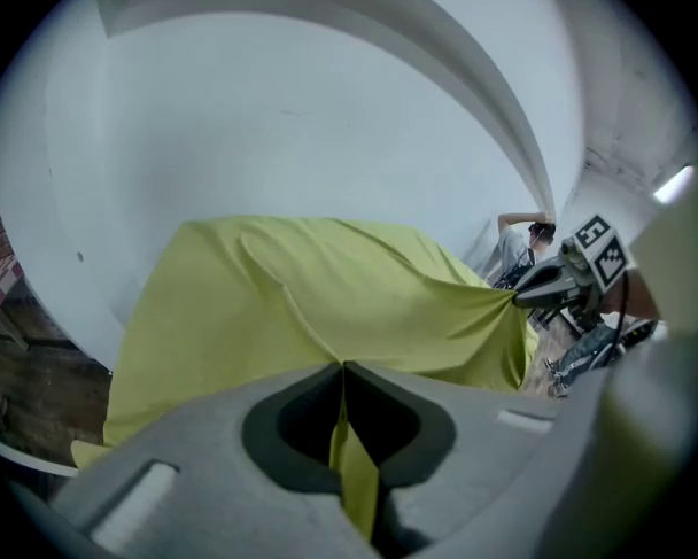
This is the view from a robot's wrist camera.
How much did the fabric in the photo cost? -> The photo gives no way to tell what the fabric cost.
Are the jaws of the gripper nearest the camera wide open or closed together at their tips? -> They are closed together at their tips.
Distance, the point at (354, 189) to the point at (319, 127)? -> About 23.9cm apart.
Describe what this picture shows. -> A fisheye view from a gripper shows a yellow-green cloth being held up by two grippers in front of a pale wall, with a person in the background on the right.
For this image, determine the depth of the point at (272, 133). -> Looks like 37.6cm.
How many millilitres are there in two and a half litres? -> 2,500 millilitres
